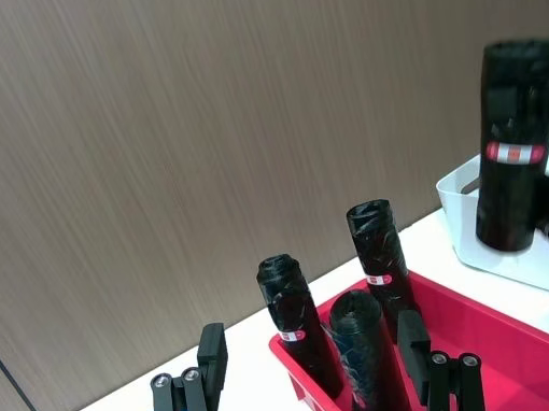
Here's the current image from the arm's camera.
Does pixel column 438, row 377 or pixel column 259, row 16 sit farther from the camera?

pixel column 259, row 16

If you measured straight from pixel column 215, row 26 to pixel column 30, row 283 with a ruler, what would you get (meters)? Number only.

0.373

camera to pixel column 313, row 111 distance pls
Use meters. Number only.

0.596

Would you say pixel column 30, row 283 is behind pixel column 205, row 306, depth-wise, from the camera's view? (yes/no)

no

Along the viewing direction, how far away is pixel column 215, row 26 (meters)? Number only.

0.517

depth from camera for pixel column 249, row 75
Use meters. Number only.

0.548

